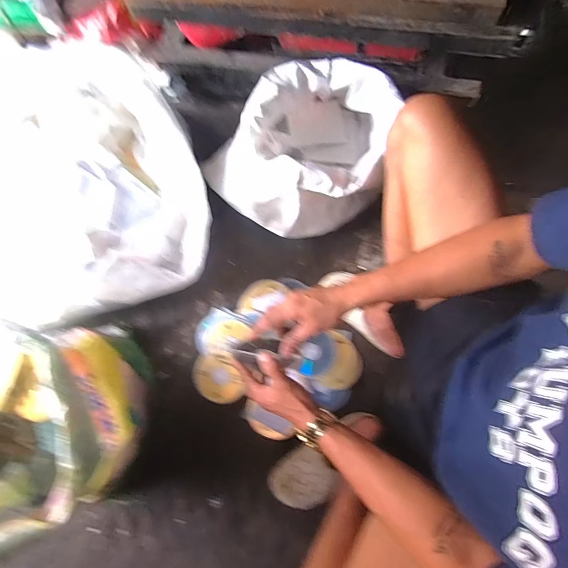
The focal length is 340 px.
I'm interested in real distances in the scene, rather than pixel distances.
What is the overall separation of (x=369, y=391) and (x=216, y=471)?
1.282ft

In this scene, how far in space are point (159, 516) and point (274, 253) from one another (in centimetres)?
65.4

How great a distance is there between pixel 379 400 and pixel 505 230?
1.564 feet

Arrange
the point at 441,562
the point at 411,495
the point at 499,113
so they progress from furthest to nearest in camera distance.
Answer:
1. the point at 499,113
2. the point at 411,495
3. the point at 441,562

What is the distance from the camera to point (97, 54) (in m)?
0.80

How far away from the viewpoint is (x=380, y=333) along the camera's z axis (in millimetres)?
734

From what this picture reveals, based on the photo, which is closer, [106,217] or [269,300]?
[106,217]

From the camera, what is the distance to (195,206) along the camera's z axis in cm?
69.9

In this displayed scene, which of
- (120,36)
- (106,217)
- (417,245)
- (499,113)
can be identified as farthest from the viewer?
(499,113)

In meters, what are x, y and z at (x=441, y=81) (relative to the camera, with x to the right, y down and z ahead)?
(0.336, -0.432, 0.726)

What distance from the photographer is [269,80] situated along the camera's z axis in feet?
2.26

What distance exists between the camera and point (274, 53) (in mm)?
807

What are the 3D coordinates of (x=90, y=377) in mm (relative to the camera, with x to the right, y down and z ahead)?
(-296, 143, 521)

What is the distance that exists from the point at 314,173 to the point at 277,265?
1.075 ft

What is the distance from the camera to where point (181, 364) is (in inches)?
32.92

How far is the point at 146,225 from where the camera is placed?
720 millimetres

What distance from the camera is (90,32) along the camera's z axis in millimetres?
801

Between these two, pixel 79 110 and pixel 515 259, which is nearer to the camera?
pixel 515 259

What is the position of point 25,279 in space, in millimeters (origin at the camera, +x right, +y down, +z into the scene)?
(-553, -10, 728)

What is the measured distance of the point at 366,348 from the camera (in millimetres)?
850

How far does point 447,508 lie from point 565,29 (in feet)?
4.22

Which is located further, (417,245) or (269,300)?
(269,300)

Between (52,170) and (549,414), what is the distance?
92.3cm
